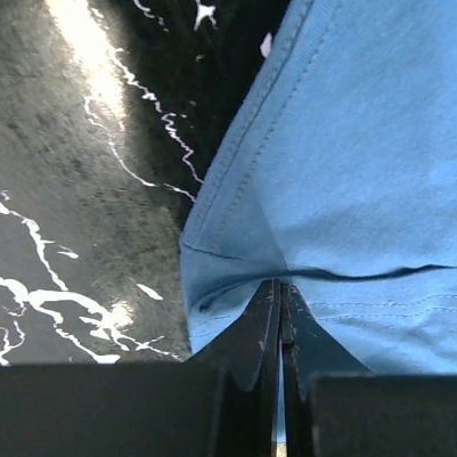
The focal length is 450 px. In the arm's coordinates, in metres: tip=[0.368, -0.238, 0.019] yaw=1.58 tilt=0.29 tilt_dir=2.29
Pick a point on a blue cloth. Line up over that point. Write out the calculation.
Blue cloth: at (435, 151)
Spot straight below the gripper: (282, 288)
Gap right in the image ≈ 0.042 m
Gap up in the image ≈ 0.050 m
Image right, in the arm's axes = (cos(yaw), sin(yaw)) = (cos(1.58), sin(1.58)) = (-0.009, 1.000)
Image up, in the arm's axes = (-sin(yaw), cos(yaw)) = (-1.000, -0.009)
Move = gap right × image right + gap up × image up = 0.042 × (-0.009, 1.000) + 0.050 × (-1.000, -0.009) = (-0.050, 0.042) m
Target = tip + move = (0.368, -0.238) + (-0.050, 0.042) = (0.318, -0.196) m
Length of the move = √((-0.050)² + 0.042²) = 0.065 m
Already lined up (within 0.02 m)? 0.065 ≥ 0.02, so no
